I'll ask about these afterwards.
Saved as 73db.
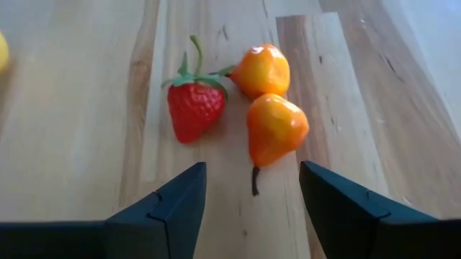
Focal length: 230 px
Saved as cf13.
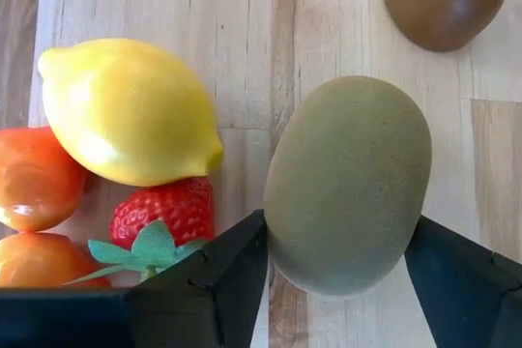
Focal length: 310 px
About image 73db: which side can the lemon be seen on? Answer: Left
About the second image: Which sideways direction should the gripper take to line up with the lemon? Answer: Left
